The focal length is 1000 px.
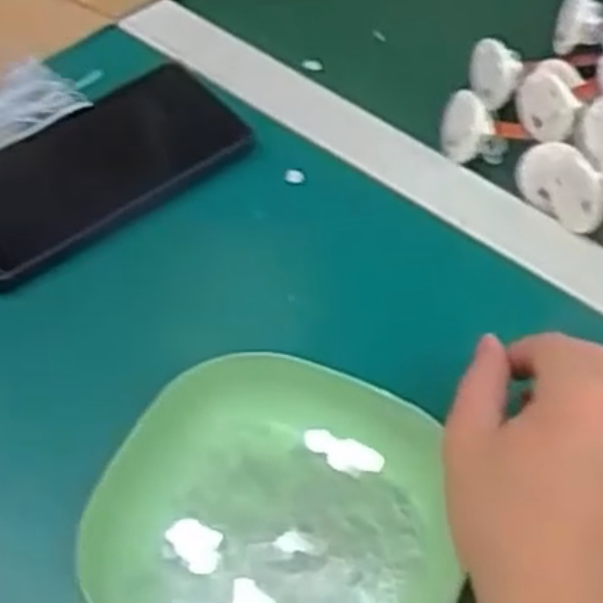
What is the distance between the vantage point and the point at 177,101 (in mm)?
540

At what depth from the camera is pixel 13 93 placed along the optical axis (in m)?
0.535

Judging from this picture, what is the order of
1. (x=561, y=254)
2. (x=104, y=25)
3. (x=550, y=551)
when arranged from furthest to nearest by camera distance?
(x=104, y=25) > (x=561, y=254) > (x=550, y=551)

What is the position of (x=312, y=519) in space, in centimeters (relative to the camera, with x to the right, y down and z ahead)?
(0.4, 9.0, 41.2)

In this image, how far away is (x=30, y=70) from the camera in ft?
1.797

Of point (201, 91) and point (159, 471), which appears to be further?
point (201, 91)

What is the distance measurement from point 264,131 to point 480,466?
24.9 centimetres

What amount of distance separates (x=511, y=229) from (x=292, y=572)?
8.81 inches

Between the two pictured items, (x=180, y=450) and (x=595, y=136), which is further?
(x=595, y=136)

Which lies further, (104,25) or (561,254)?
(104,25)

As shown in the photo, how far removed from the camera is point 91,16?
0.596 meters

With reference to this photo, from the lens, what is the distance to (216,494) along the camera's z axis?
1.367 ft

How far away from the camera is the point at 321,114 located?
555 millimetres

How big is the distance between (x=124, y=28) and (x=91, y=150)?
0.101 metres

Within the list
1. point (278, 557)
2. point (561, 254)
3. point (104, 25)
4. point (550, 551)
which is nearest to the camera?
point (550, 551)

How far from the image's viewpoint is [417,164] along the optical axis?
540 millimetres

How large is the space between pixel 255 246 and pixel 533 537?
0.721 feet

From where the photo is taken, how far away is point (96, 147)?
522mm

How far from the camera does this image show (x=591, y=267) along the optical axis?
51.0cm

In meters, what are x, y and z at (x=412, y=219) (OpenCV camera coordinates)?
(0.058, -0.043, 0.524)

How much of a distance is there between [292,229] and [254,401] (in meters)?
0.120

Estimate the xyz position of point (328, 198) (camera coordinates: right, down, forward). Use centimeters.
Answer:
(1.4, -5.4, 52.9)

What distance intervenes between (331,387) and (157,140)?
17.8 centimetres
